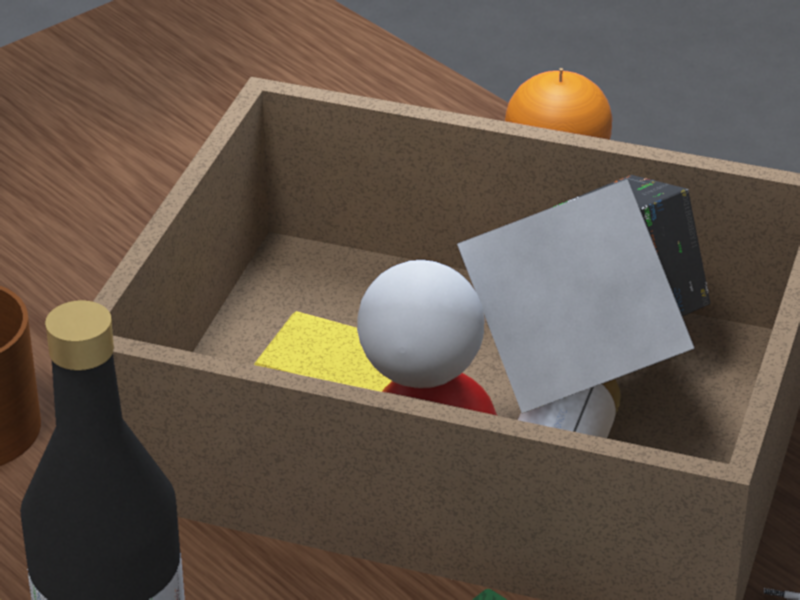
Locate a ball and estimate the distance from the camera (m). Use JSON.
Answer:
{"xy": [420, 324], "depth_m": 1.330}

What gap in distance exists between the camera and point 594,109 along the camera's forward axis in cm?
165.5

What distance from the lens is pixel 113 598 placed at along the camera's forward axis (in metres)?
1.131

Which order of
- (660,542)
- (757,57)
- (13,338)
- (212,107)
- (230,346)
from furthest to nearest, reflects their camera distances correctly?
(757,57) → (212,107) → (230,346) → (13,338) → (660,542)

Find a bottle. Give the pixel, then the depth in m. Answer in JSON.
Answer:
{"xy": [96, 482], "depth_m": 1.105}

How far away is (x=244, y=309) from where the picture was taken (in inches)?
61.62

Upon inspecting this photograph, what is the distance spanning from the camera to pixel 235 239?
1.569 m

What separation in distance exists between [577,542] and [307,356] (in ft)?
0.818

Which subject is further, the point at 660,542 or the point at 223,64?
the point at 223,64

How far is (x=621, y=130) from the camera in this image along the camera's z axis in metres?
2.851

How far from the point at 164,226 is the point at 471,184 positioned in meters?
0.226

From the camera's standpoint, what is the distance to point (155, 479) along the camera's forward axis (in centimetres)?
113.0

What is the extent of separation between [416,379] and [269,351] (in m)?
0.166

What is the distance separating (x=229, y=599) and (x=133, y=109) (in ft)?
1.736

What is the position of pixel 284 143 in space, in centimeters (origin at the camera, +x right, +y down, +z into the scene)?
(-7.8, -10.6, 158.4)

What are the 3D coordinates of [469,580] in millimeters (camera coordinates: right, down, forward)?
(40, 163, 1363)

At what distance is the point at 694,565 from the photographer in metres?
1.300

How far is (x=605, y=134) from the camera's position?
166.5 centimetres

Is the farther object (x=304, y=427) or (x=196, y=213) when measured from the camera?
(x=196, y=213)
